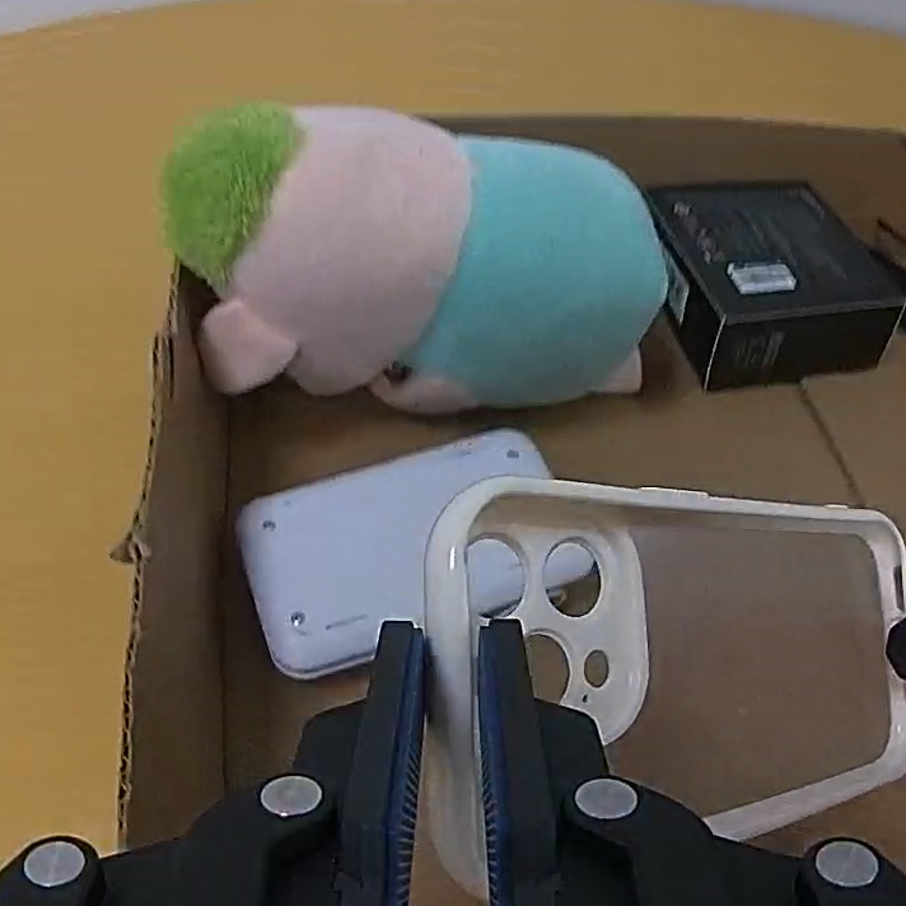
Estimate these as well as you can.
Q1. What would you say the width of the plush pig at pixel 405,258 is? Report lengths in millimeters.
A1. 103 mm

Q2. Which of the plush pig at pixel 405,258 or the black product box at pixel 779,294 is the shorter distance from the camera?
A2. The plush pig

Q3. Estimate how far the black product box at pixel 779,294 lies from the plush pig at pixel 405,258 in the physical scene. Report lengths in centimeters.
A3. 16.6 cm

